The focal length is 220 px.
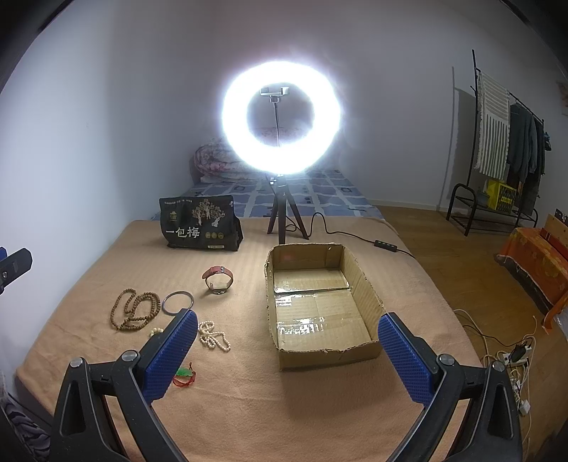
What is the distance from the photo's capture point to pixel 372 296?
1.141ft

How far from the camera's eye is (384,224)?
74.0 centimetres

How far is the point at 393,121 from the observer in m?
1.494

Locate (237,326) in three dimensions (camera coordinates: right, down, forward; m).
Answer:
(-0.085, 0.140, 0.363)

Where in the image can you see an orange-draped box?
(532, 262)

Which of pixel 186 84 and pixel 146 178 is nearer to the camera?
pixel 146 178

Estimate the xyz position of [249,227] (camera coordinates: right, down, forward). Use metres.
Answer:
(-0.119, -0.061, 0.706)

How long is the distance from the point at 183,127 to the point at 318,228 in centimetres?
102.6

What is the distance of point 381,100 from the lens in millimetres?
1403

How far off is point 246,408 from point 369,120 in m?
1.963

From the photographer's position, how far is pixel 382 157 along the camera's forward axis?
168.1 cm

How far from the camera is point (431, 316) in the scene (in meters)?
0.363

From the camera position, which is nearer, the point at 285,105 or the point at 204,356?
the point at 204,356

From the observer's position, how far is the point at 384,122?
4.951 ft

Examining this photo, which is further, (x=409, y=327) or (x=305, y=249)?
(x=305, y=249)

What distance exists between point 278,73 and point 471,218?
182.4cm

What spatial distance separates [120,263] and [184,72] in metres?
1.162

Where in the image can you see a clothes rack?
[511, 142]

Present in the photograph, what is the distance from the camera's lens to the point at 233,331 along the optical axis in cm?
35.3
